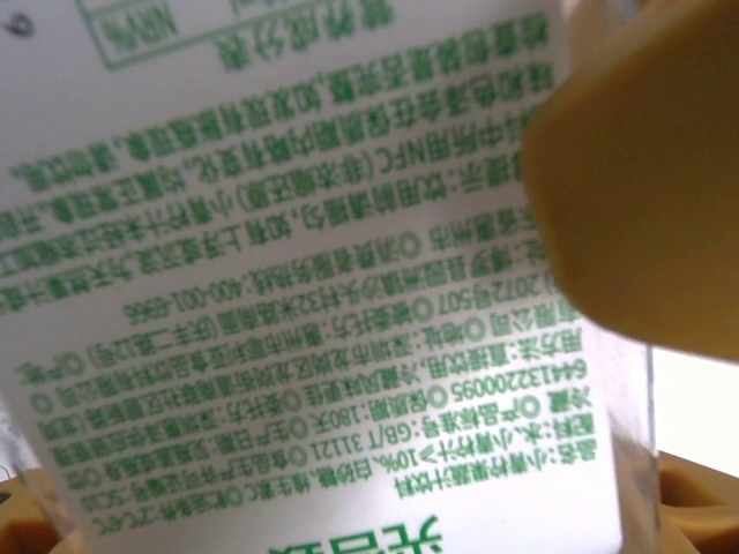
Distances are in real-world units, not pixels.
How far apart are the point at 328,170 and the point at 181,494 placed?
0.04 meters

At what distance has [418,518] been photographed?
5.0 centimetres

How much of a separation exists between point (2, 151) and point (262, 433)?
3.6 centimetres

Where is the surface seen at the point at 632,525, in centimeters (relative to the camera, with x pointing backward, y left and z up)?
(-5.5, -3.2, -3.0)

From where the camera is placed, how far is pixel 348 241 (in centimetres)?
4.2

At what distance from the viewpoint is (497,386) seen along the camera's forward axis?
46 mm

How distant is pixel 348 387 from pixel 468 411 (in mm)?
13

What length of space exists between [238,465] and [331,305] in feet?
0.07

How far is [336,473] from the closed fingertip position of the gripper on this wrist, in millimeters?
47

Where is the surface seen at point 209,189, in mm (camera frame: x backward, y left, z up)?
(-41, 14, 8)

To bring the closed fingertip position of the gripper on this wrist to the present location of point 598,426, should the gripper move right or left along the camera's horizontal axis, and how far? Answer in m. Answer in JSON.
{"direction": "right", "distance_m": 0.023}

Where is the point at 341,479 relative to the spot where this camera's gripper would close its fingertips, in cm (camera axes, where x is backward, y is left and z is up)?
(4.5, 0.4, 1.2)

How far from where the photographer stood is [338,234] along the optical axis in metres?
0.04

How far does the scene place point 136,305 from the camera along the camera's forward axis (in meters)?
0.04

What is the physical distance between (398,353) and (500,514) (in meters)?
0.02

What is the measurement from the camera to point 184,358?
0.151 feet

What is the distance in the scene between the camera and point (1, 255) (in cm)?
4.2

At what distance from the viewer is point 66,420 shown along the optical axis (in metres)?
0.05

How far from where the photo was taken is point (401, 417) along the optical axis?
0.05 meters

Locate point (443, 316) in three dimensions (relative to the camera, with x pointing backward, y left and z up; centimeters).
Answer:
(-4.5, -0.7, -0.4)
